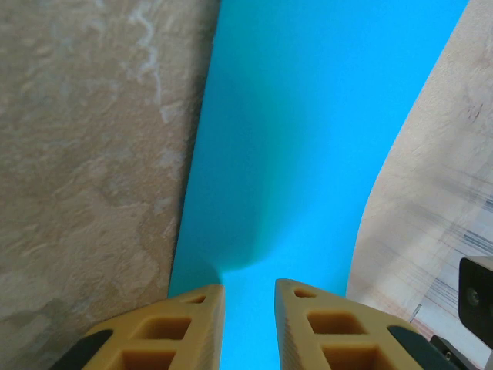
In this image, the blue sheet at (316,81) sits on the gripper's right.
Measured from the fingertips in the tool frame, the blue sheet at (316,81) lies 0.018 m right, 0.062 m up and 0.011 m forward.
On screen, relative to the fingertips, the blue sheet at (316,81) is higher.
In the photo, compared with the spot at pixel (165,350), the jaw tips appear higher.
